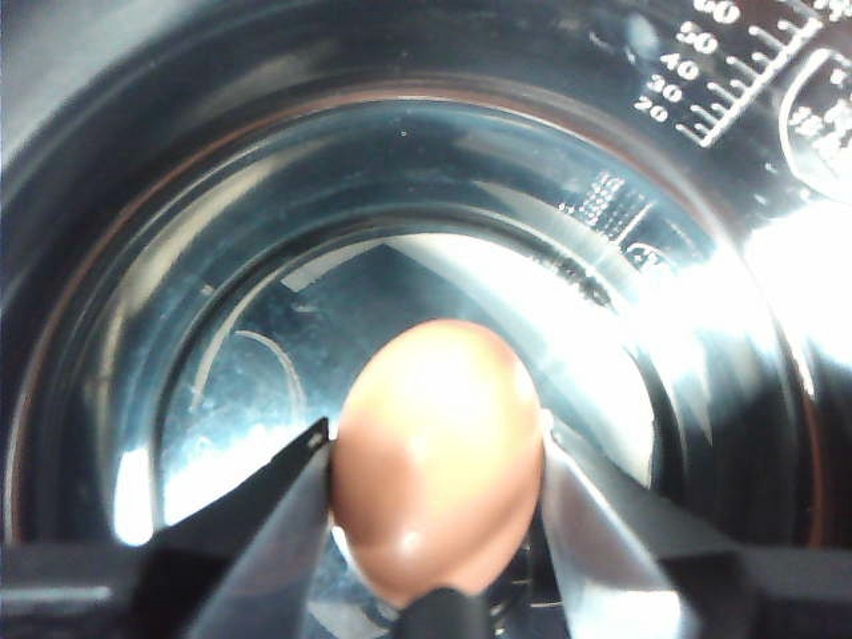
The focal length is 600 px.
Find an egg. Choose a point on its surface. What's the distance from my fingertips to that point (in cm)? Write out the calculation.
Where the fingertips would meet: pixel (436, 433), depth ≈ 13.4 cm
Egg: pixel (439, 458), depth ≈ 10.9 cm
Ahead = object depth - fingertip depth = 10.9 - 13.4 = -2.5 cm
Right of the fingertips ≈ 0.1 cm
Down from the fingertips ≈ 0.0 cm
Straight-line distance = √(ahead² + right² + down²) = √((-2.5)² + 0.1² + 0.0²) = 2.5 cm
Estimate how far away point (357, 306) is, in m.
0.19
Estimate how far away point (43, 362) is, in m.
0.15
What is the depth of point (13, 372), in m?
0.14
